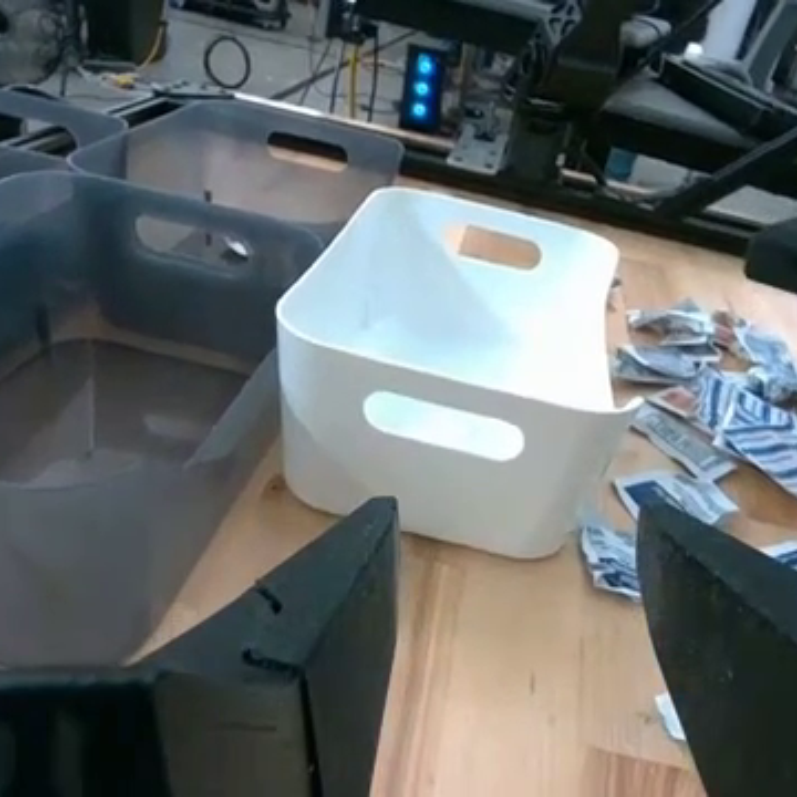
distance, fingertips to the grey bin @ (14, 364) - 0.339 m
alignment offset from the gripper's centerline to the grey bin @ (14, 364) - 0.233 m left; 0.046 m down
